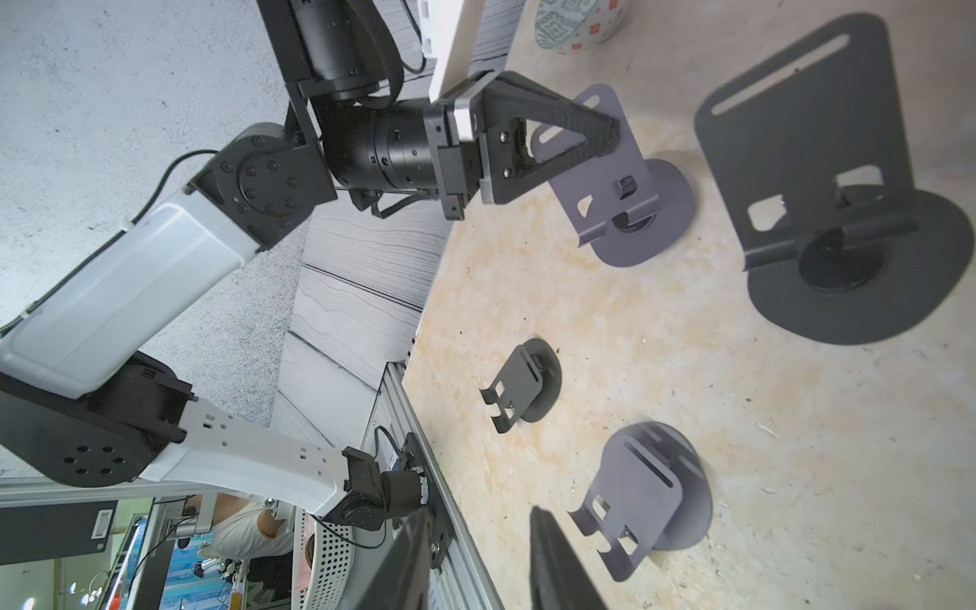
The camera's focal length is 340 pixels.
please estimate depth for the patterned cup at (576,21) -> The camera is 13.4 inches from the patterned cup at (576,21).
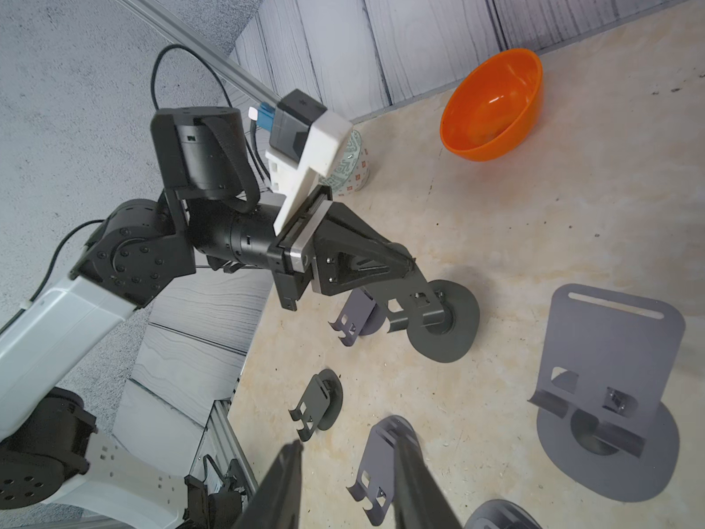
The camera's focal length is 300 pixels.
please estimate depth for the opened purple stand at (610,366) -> The camera is 6.8 inches from the opened purple stand at (610,366).
